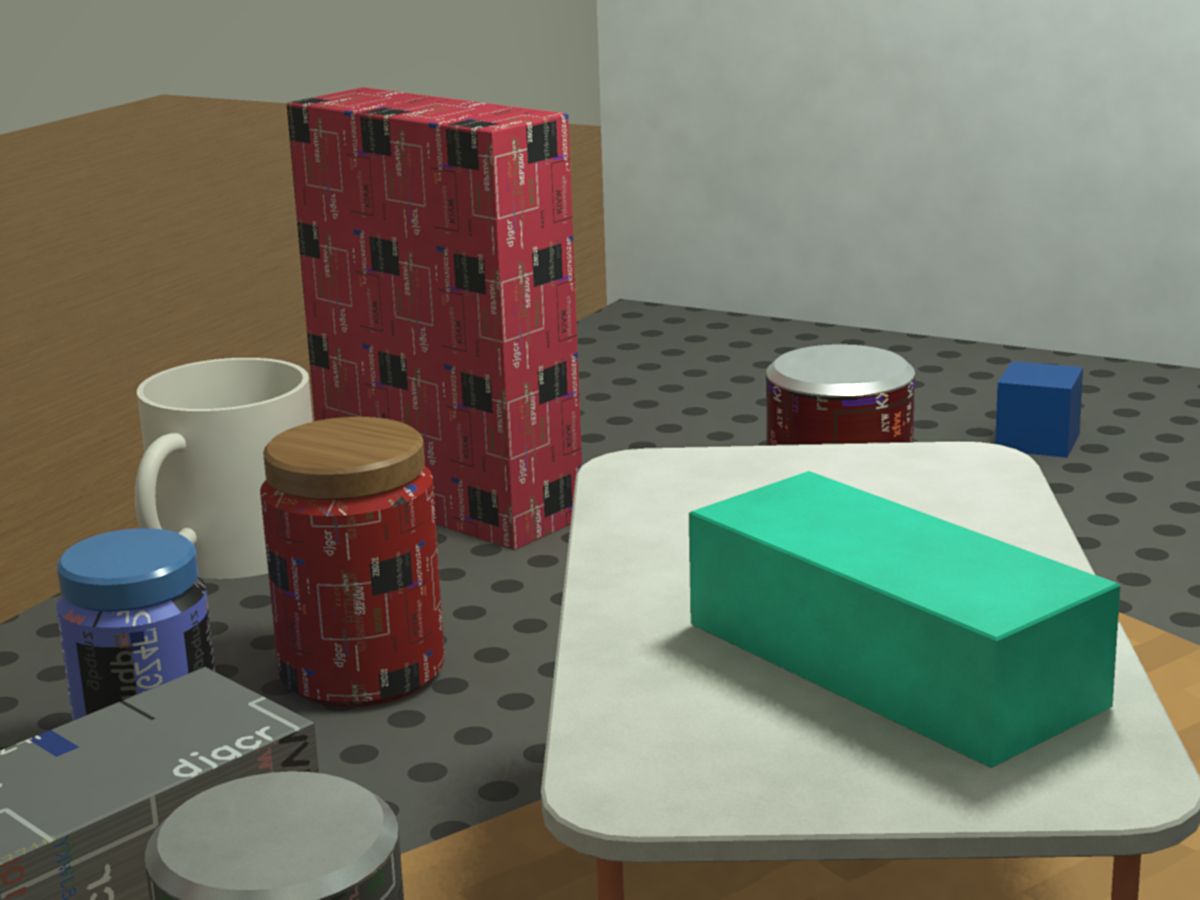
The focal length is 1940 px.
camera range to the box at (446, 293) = 102.2 centimetres
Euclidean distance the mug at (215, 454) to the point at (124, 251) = 379.2 centimetres
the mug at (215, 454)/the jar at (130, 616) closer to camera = the jar
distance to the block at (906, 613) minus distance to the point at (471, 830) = -22.5 centimetres
